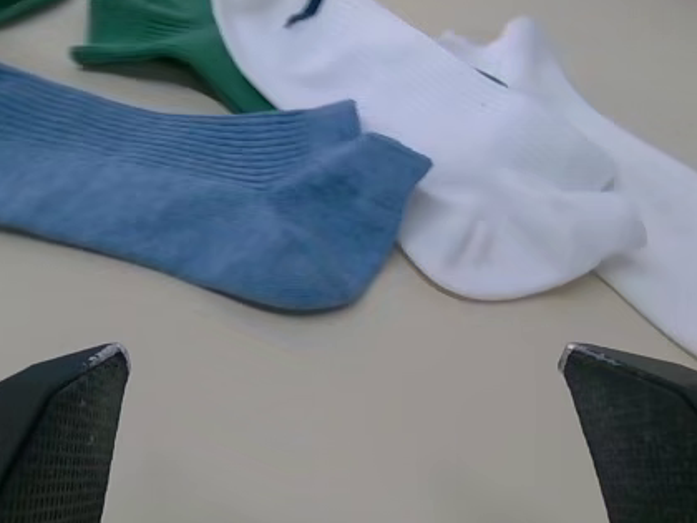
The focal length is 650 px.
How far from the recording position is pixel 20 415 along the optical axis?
0.221ft

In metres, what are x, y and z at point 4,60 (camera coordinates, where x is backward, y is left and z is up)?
(-0.260, 0.143, 0.084)

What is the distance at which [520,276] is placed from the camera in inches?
8.56

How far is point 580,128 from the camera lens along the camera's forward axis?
11.00 inches

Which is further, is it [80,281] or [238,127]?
[238,127]

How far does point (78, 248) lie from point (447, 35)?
211mm

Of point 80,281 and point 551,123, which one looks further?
point 551,123

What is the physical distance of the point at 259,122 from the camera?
0.249 m

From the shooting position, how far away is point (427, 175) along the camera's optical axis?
0.786 ft

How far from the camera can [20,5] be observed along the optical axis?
11.31 inches

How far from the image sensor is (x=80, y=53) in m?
0.263

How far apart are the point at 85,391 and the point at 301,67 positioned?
0.222 metres

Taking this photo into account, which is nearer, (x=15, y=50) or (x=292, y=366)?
(x=292, y=366)

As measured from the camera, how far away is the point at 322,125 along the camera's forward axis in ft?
0.822

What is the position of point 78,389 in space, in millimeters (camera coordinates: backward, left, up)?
(-79, 34, -16)

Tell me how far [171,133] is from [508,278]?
133mm

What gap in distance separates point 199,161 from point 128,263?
0.054 metres

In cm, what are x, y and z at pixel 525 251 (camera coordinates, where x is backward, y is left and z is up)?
(-22.3, -5.9, 0.3)

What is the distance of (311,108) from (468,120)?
2.44 inches

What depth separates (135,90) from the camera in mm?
263

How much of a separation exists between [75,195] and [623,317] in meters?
0.184
